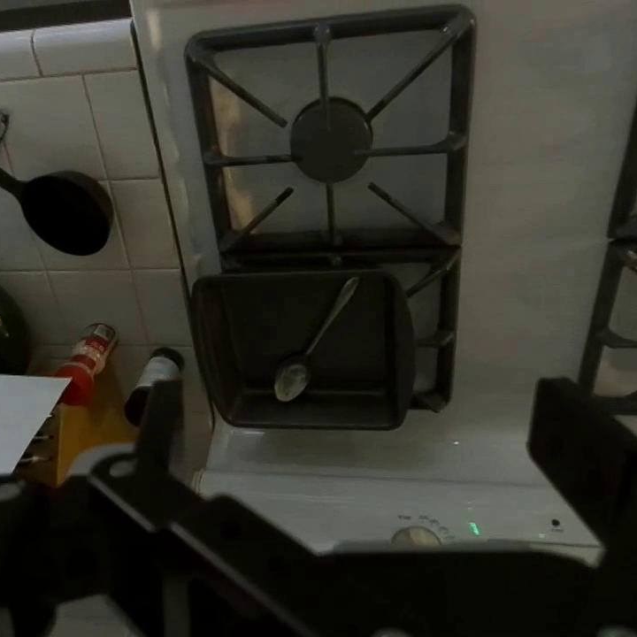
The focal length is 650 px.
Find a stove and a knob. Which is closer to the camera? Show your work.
Stove: at (334, 135), depth ≈ 64.3 cm
Knob: at (417, 533), depth ≈ 72.6 cm
Depths: 64.3 < 72.6
Answer: stove
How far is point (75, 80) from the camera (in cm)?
65.8
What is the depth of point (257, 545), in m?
0.09
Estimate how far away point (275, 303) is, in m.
0.75
